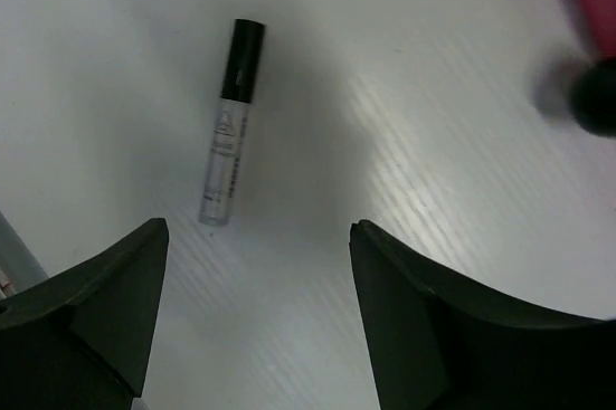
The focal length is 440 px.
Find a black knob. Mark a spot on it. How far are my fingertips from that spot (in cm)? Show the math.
Where the fingertips would meet: at (258, 231), depth ≈ 14.9 cm
Black knob: at (591, 101), depth ≈ 15.7 cm
Forward = object depth - fingertip depth = 15.7 - 14.9 = 0.8 cm
Right of the fingertips ≈ 12.0 cm
Down from the fingertips ≈ -4.6 cm
Total distance = √(forward² + right² + down²) = √(0.8² + 12.0² + (-4.6)²) = 12.9 cm
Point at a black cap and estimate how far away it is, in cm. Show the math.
Pixel: (244, 58)
Edge pixels: (236, 100), (251, 22)
Span in pixels = √((251 - 236)² + (100 - 22)²) = 79 px
Physical span ≈ 3.3 cm
Distance = focal length · physical span / span in pixels = 440 · 3.3 / 79 = 18.4 cm
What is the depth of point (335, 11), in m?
0.188
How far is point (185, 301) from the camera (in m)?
0.212
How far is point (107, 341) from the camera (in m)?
0.094
